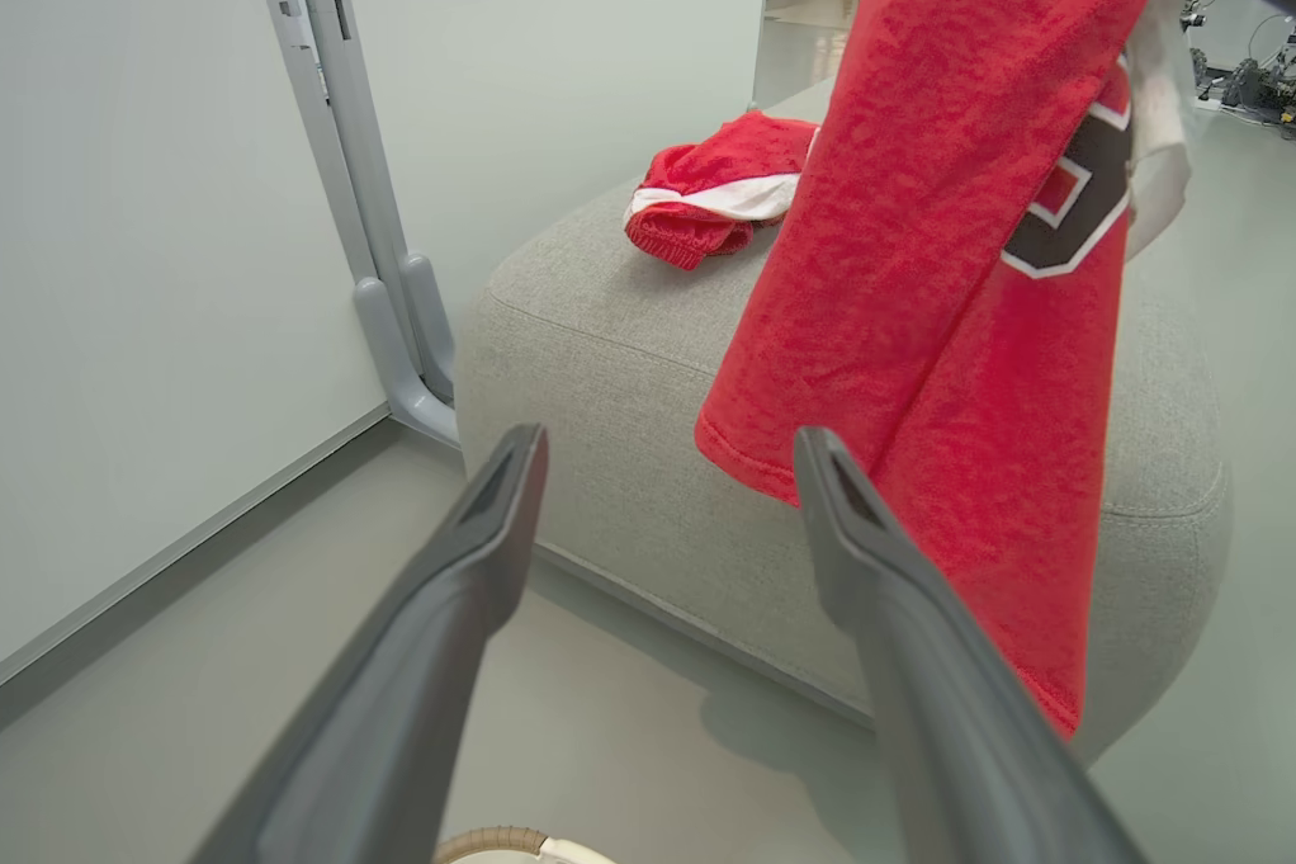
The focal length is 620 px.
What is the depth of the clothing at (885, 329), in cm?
21.6
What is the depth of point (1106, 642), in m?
0.331
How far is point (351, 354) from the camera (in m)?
0.697
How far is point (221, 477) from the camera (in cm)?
60.8
